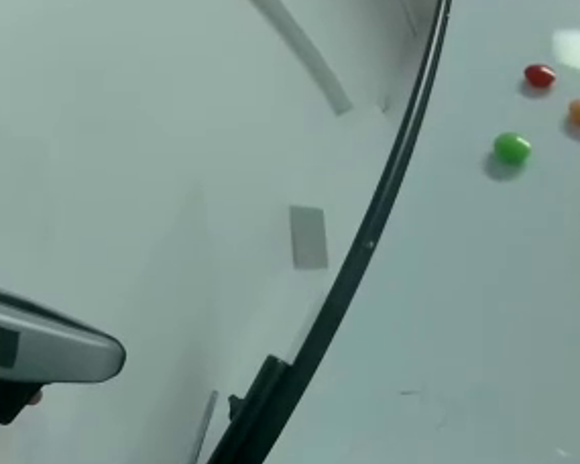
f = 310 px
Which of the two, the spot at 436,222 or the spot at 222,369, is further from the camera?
spot at 222,369
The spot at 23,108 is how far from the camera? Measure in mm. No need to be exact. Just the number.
523
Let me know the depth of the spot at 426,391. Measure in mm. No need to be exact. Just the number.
176
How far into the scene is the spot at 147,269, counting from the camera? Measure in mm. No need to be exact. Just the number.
749
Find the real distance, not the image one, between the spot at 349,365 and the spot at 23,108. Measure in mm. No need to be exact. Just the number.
781
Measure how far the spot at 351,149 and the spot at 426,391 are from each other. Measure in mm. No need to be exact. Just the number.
1117
